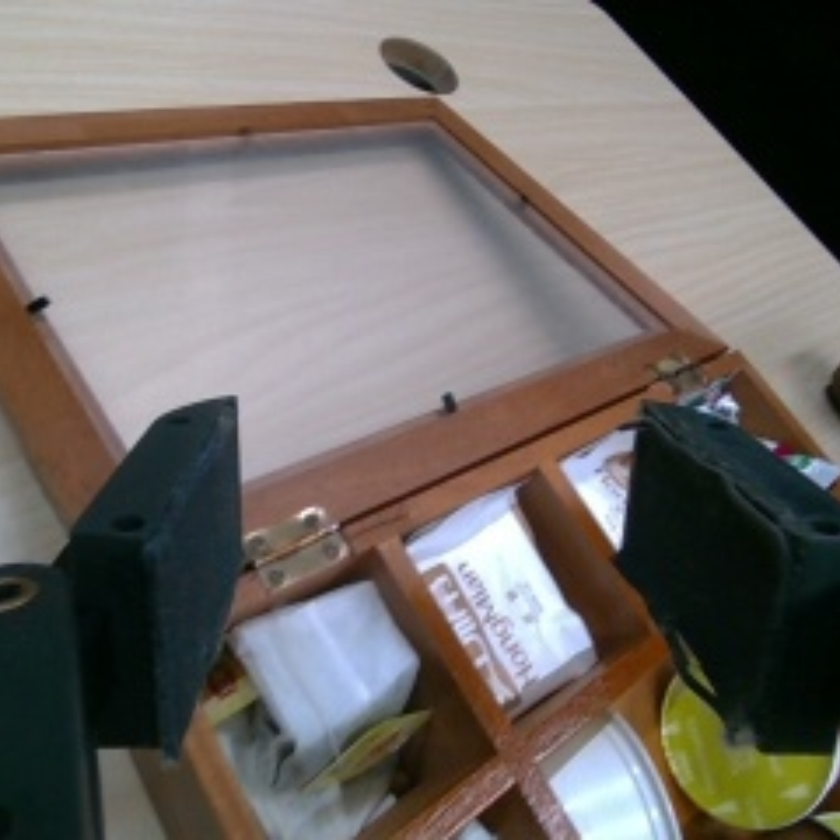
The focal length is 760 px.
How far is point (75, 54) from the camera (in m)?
0.323
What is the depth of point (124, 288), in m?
0.266
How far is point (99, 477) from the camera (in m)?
0.182
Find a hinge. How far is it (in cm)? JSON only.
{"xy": [295, 547], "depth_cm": 18.4}
